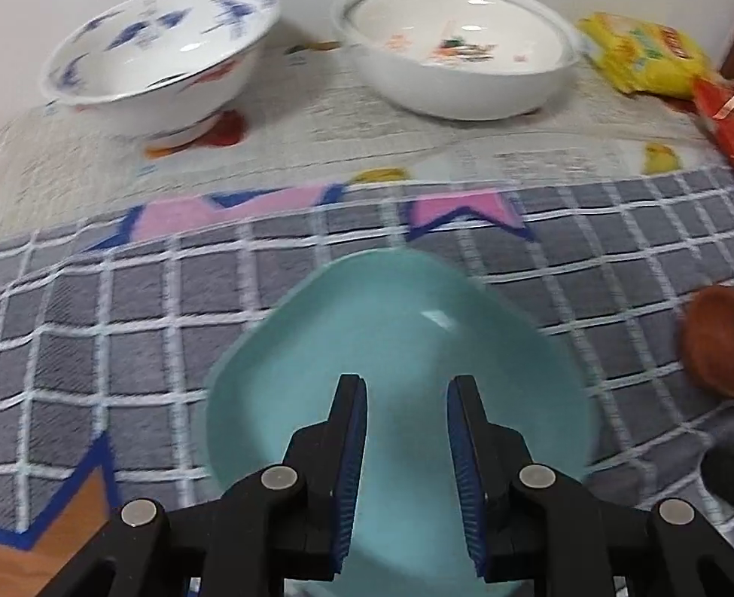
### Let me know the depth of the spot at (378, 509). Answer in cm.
17.9

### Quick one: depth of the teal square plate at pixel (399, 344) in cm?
21.0

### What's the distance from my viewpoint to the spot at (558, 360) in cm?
18.8

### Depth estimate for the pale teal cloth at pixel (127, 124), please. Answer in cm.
no pale teal cloth in view

